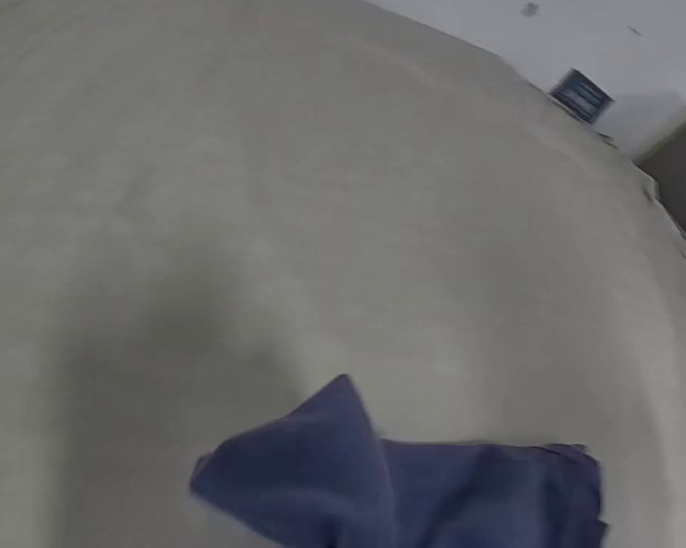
Query: What's the depth of pixel (155, 400) in this frame in cm?
Result: It's 22.2 centimeters away.
Query: From where this photo was taken, how far away is pixel (509, 351) in cm?
Result: 36.7 centimeters from the camera.
Query: Pixel (434, 431) closer than 20 centimeters to the lens?
Result: No.
